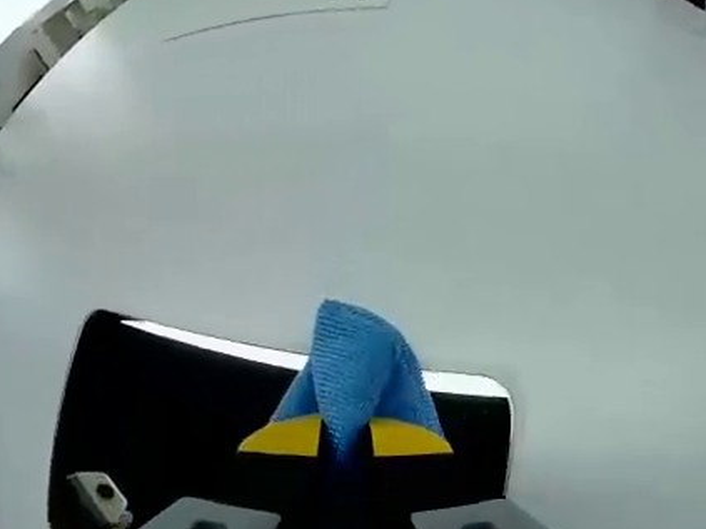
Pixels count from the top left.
Quick one: depth of the blue cloth at pixel <351, 366>? 107 millimetres
Quick one: depth of pixel <159, 186>? 218 millimetres
Out of pixel <598, 191> and pixel <59, 102>, which is closer in? pixel <598, 191>
How distant is the blue cloth at pixel <351, 366> from pixel <563, 201>? 158 millimetres
Tell me by how much pixel <563, 201> is farther from the camera than pixel <484, 322>. 25 millimetres
Report the point-to-point distance between pixel <159, 186> and pixel <598, 191>. 295 millimetres
Pixel <124, 276> or pixel <262, 419>: which one is nearer the camera? pixel <262, 419>
